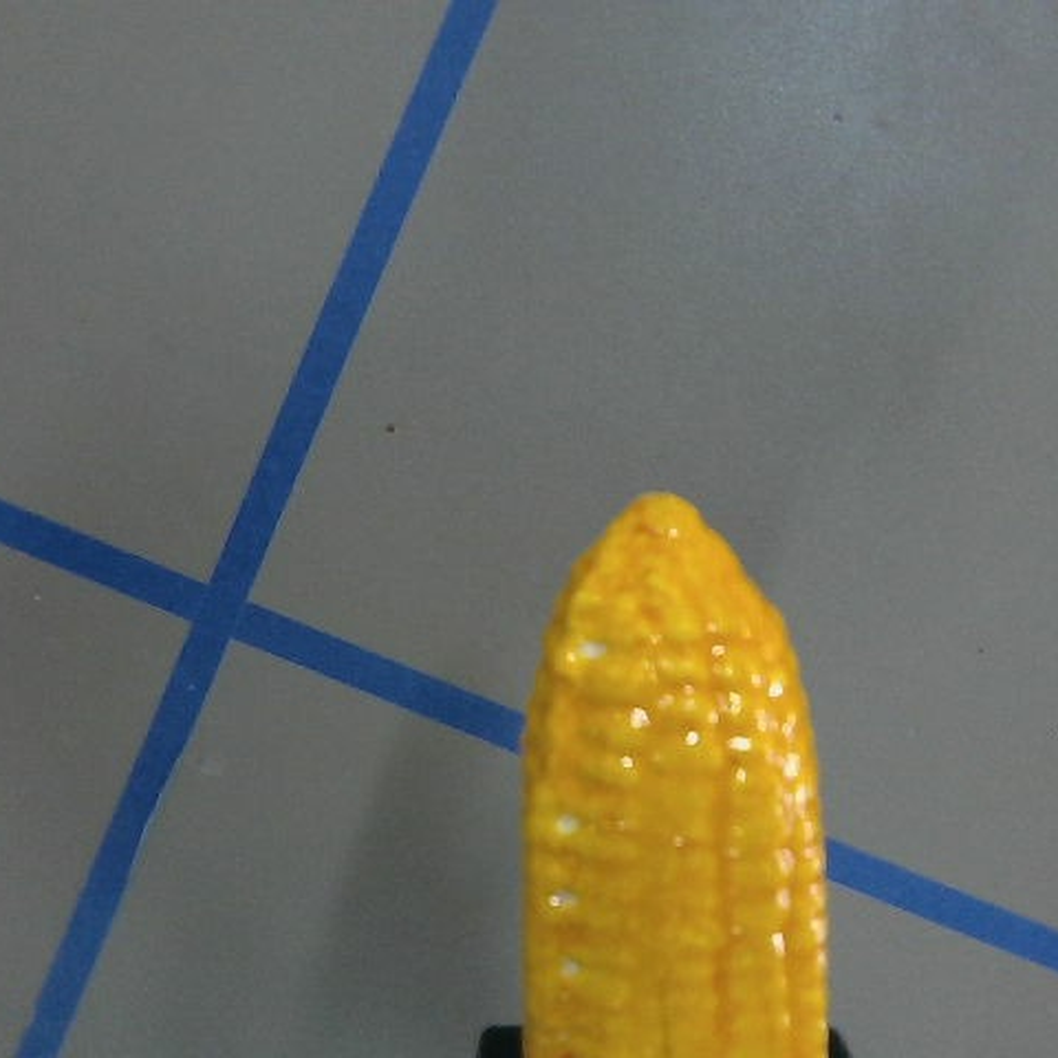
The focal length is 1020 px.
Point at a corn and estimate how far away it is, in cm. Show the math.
Position in the image: (671, 827)
Opposite edges: (525, 775), (816, 775)
Size in pixels = 816 - 525 = 291 px
Actual size: about 3.8 cm
Distance = focal length * actual size / size in pixels = 1020 * 3.8 / 291 = 13.3 cm
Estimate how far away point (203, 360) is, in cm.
24.5
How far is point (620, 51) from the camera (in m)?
0.240
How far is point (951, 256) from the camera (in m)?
0.246
